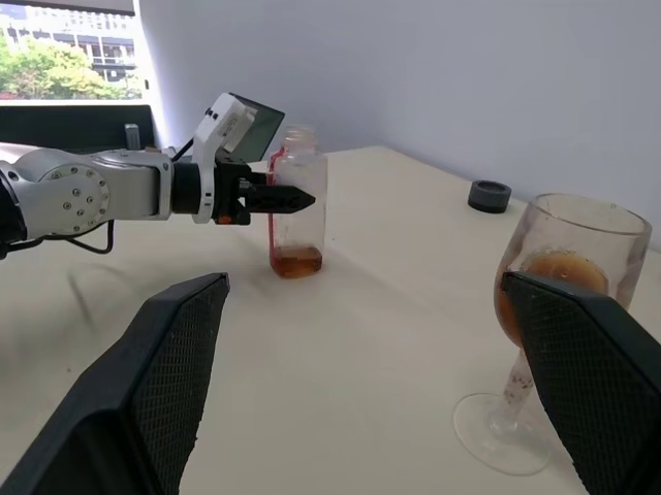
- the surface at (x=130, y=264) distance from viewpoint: 0.433 m
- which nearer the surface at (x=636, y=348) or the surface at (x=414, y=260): the surface at (x=636, y=348)
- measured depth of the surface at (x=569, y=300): 0.077 m
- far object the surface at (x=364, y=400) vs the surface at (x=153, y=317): the surface at (x=364, y=400)
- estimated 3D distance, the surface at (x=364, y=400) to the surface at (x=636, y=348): 0.254 m
